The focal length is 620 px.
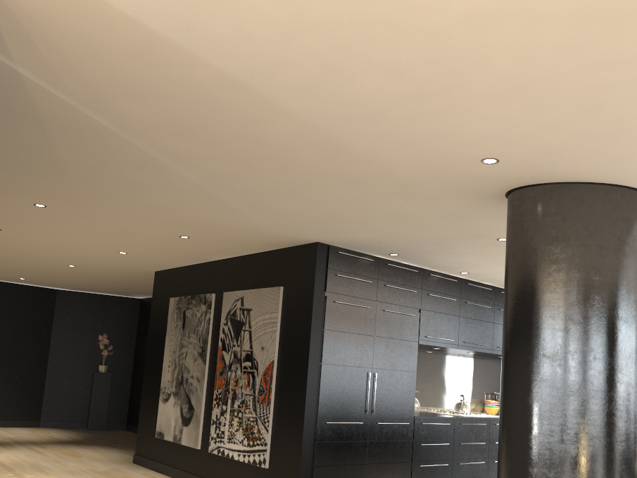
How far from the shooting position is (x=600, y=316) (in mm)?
3748

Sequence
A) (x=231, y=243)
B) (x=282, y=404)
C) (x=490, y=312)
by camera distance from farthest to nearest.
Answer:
1. (x=490, y=312)
2. (x=231, y=243)
3. (x=282, y=404)

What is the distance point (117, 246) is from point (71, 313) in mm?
5977

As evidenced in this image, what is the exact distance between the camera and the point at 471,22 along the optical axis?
236cm

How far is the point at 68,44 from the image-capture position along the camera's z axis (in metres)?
2.76

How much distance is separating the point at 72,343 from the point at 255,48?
11.2 metres

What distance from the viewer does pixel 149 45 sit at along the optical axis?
8.91ft

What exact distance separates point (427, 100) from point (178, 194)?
8.38 feet

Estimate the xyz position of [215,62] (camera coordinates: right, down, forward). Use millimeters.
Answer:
(-449, -768, 2810)

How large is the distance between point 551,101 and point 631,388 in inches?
75.5

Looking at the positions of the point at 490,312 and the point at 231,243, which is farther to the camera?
the point at 490,312

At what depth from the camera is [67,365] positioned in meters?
12.3

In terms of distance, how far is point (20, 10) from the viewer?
2.53m

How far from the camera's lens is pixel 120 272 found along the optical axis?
9.53 metres

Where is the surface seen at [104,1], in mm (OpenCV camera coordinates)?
(-797, -879, 2424)

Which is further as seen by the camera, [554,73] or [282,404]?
[282,404]

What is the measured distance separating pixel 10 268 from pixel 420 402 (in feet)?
22.3

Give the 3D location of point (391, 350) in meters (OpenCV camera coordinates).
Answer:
(0.80, 1.22, 6.71)

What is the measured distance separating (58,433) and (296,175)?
9280 millimetres

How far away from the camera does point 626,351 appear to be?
373 cm

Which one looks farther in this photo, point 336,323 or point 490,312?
point 490,312

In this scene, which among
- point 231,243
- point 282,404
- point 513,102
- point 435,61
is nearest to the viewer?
point 435,61

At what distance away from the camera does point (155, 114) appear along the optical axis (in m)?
3.43
